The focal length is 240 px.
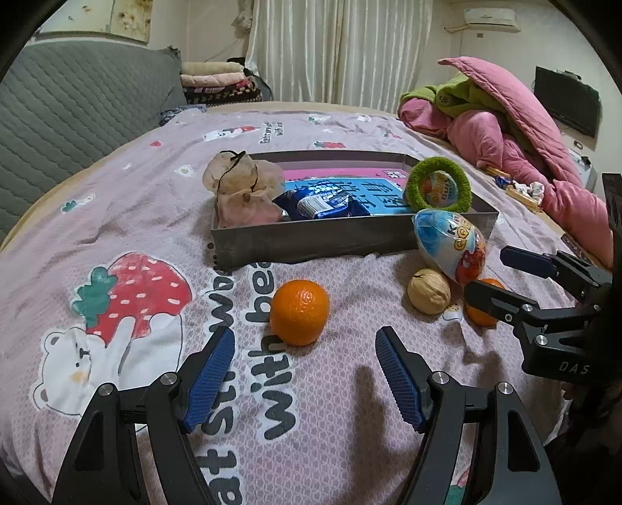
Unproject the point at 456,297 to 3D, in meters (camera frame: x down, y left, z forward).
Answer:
(0.024, -0.119, 0.163)

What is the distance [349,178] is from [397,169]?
116 millimetres

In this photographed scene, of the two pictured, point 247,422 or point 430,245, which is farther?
point 430,245

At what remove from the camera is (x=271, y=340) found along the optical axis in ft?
0.450

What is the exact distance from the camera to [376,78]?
2.084m

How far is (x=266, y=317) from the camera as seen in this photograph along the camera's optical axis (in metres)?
0.150

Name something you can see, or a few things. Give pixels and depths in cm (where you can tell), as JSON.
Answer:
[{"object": "green fuzzy ring", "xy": [439, 185]}, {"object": "grey quilted headboard", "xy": [66, 117]}, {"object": "gauze pouch", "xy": [243, 187], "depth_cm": 18.9}, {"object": "grey tray", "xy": [295, 243], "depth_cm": 17.5}, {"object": "walnut", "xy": [428, 290], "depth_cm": 14.7}, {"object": "wrapped toy egg", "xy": [450, 245], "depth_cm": 14.5}]

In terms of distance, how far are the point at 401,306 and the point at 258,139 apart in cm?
49.2

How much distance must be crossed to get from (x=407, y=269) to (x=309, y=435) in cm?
14.4

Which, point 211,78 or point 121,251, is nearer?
point 121,251

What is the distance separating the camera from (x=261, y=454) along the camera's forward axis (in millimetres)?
85

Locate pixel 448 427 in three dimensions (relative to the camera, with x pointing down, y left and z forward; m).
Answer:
(0.046, -0.041, 0.049)

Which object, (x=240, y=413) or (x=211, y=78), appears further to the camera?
(x=211, y=78)

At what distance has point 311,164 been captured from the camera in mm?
351

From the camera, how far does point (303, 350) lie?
0.438 feet

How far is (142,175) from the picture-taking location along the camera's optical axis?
0.320 m

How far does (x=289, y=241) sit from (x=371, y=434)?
0.444ft

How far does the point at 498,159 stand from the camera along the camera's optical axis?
472 mm
